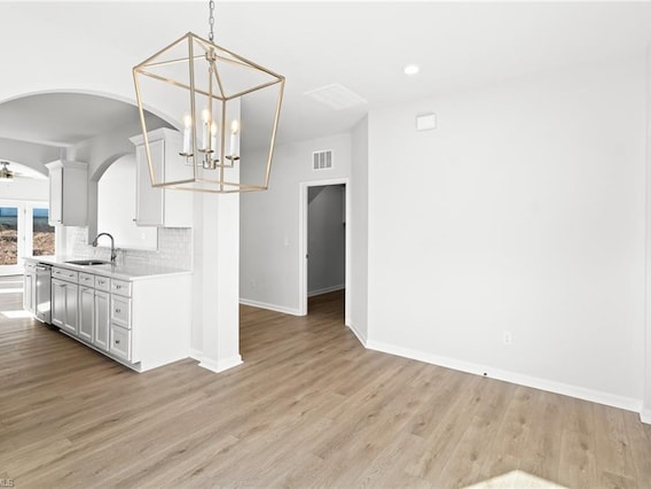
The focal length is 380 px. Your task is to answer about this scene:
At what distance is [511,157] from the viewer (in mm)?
3466

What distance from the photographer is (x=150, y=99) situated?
3.35m

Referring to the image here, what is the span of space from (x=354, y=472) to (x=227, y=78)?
10.7ft

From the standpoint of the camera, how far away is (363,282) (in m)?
4.68

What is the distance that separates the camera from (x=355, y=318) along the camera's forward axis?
5.12 meters

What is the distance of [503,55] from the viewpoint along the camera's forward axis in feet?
9.87

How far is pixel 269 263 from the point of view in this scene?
639 centimetres

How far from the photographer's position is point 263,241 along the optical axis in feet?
21.3

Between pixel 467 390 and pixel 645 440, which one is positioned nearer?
pixel 645 440

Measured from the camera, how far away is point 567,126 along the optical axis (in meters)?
3.19

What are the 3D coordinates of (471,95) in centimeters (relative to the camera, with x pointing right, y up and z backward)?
(143, 145, -368)

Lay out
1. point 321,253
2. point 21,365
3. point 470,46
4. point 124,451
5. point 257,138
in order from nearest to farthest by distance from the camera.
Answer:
point 124,451 < point 470,46 < point 21,365 < point 257,138 < point 321,253

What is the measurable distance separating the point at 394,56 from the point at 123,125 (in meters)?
3.85

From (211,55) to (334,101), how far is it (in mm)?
2737

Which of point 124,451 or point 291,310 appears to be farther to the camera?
point 291,310

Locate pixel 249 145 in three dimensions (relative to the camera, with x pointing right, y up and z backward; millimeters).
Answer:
(-1247, 1625, -6231)

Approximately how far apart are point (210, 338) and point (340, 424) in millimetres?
1704

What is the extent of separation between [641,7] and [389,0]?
5.17 ft

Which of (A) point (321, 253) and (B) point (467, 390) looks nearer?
(B) point (467, 390)

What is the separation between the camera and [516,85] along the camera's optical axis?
344cm

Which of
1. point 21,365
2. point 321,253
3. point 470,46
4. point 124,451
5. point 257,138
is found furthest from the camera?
point 321,253

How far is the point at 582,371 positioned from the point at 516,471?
56.7 inches

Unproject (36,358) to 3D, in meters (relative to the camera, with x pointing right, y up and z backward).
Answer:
(-3.01, -1.19, -3.98)
